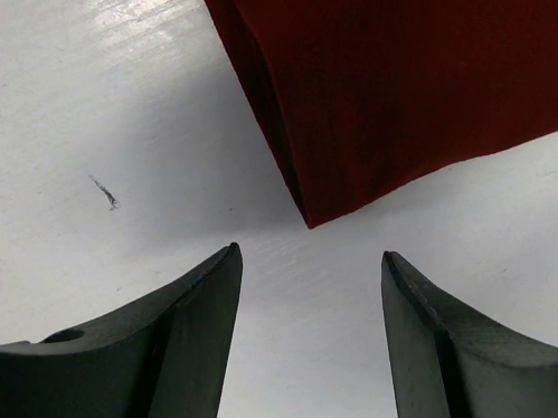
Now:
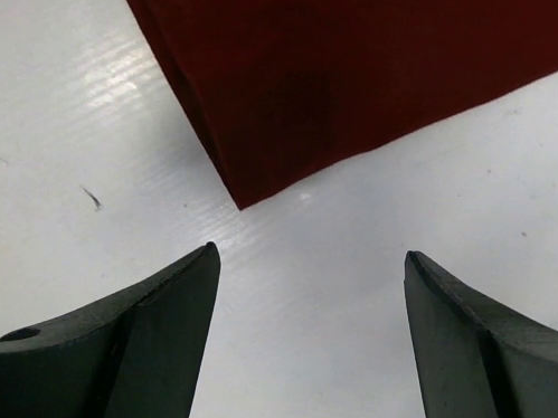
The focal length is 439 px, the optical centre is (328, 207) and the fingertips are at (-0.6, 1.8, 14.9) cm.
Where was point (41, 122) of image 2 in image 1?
[31, 83]
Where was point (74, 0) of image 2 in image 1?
out of view
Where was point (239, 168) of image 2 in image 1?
[313, 173]
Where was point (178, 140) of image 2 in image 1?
[227, 122]
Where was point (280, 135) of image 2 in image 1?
[376, 129]
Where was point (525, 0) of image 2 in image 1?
out of view
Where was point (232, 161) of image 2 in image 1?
[308, 164]
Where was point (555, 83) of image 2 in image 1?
out of view
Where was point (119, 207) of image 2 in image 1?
[140, 206]
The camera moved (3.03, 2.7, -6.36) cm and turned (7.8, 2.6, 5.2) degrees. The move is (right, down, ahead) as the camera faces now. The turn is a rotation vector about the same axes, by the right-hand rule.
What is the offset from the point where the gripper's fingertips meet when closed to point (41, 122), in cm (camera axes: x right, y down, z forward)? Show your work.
Match in image 1: (31, 83)
Lens distortion: small
Corrected for the turn = (31, 83) rotated by (-7.8, -2.6, -5.2) degrees = (1, 171)
Shift in y = 171 - 122 = 49 px
Pixels from centre = 171 - 207 = -36 px
Depth = (focal length · move down - pixels from centre · move ahead) / shift = (439 · 2.7 - (-36) · (-6.36)) / 49 = (1185.3 - 228.96) / 49 = 956.34 / 49 = 19.5 cm
Right of the camera ≈ -12.9 cm
Down from the camera ≈ -3.9 cm
From the fingertips = (right, down, depth) - fingertips = (-12.9, -3.9, 19.5) - (-0.6, 1.8, 14.9) = (-12.3, -5.7, 4.6) cm
Between the fingers? no
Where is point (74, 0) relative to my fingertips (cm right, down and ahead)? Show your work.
Match in image 1: out of view, so can't triangulate
Estimated depth ≈ 18.2 cm
Right of the camera ≈ -10.7 cm
Down from the camera ≈ -8.7 cm
From the fingertips = (right, down, depth) - fingertips = (-10.7, -8.7, 18.2) - (-0.6, 1.8, 14.9) = (-10.1, -10.5, 3.3) cm
Between the fingers? no
